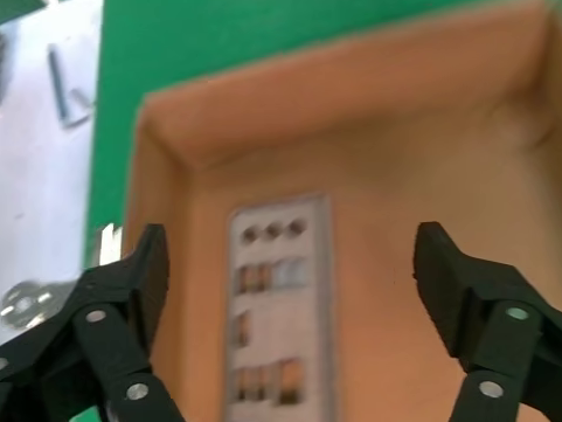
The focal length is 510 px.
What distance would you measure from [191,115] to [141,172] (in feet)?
0.124

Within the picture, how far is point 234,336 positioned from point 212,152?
0.099m

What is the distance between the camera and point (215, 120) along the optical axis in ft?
0.837

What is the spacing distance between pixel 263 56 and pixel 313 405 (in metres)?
0.198

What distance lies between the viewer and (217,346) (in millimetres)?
240

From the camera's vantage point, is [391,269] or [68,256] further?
[68,256]

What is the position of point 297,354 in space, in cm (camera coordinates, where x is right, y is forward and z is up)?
(0.7, 22.8, -6.5)

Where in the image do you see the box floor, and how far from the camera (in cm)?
[415,177], 24.7 cm

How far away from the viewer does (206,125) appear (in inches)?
10.15

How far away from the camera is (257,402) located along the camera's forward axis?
0.737 ft

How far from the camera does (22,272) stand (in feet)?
1.311

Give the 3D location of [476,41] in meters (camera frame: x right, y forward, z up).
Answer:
(0.084, 0.225, 0.074)

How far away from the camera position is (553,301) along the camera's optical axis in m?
0.208

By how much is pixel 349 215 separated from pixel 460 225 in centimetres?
5.0

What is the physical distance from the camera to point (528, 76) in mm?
242

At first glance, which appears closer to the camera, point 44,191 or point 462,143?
point 462,143

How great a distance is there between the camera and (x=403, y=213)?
0.792ft
